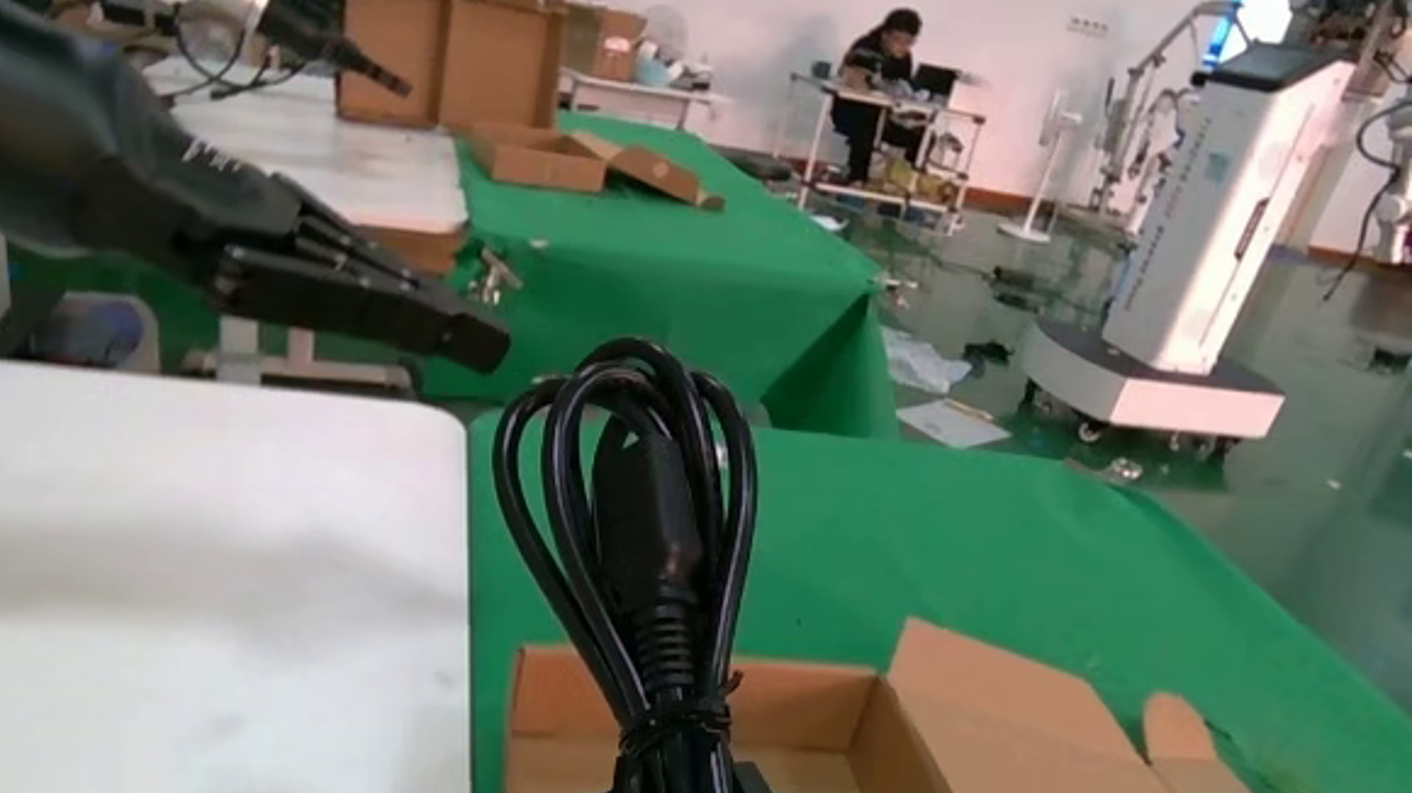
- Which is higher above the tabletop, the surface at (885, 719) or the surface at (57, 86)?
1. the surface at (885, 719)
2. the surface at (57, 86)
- 2
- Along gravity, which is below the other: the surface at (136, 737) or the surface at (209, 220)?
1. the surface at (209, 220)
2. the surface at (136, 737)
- 2
